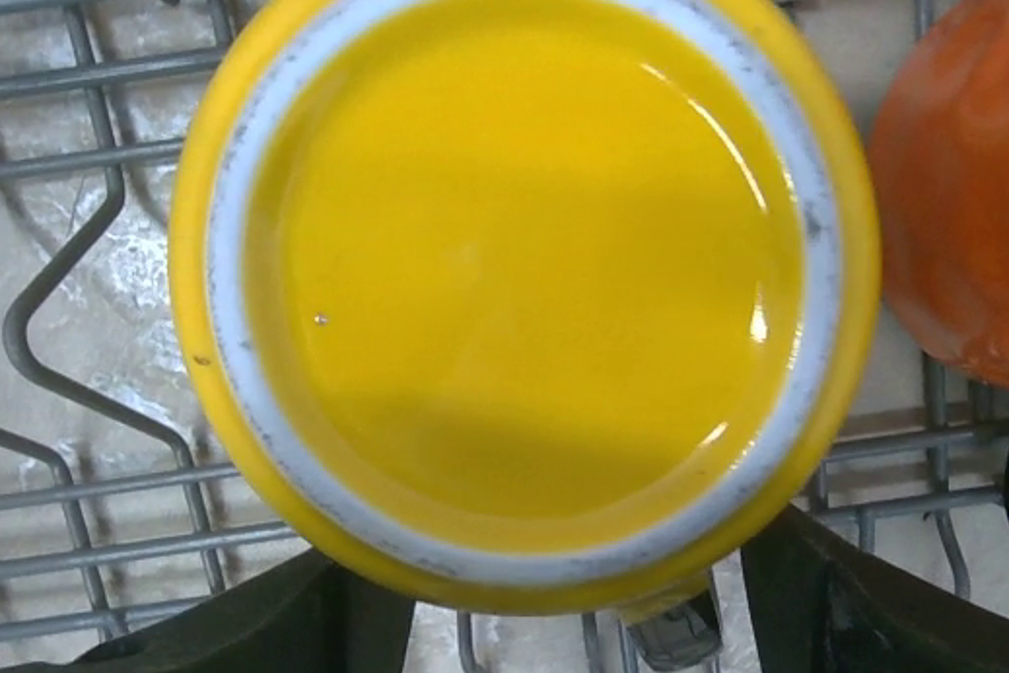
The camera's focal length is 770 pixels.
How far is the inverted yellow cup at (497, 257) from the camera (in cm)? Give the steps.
Physical size: about 7.8 cm
Endpoints: (177, 178), (868, 350)
Size in pixels = sqrt((868 - 177)^2 + (350 - 178)^2) = 712 px
Distance from the camera = focal length * physical size / size in pixels = 770 * 7.8 / 712 = 8.4 cm
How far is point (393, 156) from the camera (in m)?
0.083
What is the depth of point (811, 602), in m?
0.101
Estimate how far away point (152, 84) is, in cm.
16.0
